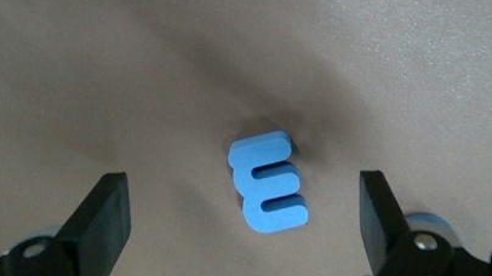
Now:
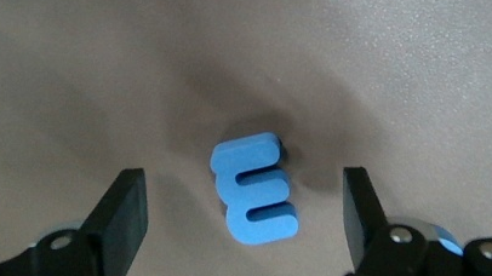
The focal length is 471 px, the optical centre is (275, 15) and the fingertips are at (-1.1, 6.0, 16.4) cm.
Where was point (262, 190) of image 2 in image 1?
[275, 183]
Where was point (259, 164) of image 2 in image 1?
[273, 159]
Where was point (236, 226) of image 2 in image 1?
[252, 216]
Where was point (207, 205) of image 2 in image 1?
[224, 196]
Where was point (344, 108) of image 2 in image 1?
[349, 108]
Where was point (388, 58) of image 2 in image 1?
[389, 63]
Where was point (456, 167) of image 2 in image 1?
[451, 161]
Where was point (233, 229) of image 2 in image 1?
[248, 218]
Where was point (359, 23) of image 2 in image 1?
[362, 31]
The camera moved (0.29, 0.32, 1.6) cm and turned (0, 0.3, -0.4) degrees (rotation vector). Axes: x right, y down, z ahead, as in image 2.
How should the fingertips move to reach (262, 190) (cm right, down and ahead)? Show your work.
In image 1: (275, 183)
Lens distortion: small
Corrected for the turn = (275, 183) rotated by (0, -0.3, 0.4) degrees = (271, 183)
Disparity in x = 271 - 262 = 9 px, too small to triangulate
Depth by eye ≈ 15.5 cm
Right of the camera = (x - centre x) · depth / focal length = (262 - 275) · 15.5 / 471 = -0.4 cm
Down from the camera = (y - centre y) · depth / focal length = (190 - 15) · 15.5 / 471 = 5.8 cm
From the fingertips = (right, down, depth) - fingertips = (-0.4, 5.8, 15.5) - (-1.1, 6.0, 16.4) = (0.7, -0.2, -0.9) cm
Would the fingertips close on that exact spot? yes
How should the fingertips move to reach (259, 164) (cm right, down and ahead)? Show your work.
In image 1: (273, 159)
Lens distortion: small, but the point shifts too little to triangulate reliably
Depth by eye ≈ 15.4 cm
Right of the camera = (x - centre x) · depth / focal length = (259 - 275) · 15.4 / 471 = -0.5 cm
Down from the camera = (y - centre y) · depth / focal length = (164 - 15) · 15.4 / 471 = 4.9 cm
From the fingertips = (right, down, depth) - fingertips = (-0.5, 4.9, 15.4) - (-1.1, 6.0, 16.4) = (0.6, -1.1, -1.0) cm
Would the fingertips close on that exact spot? maybe
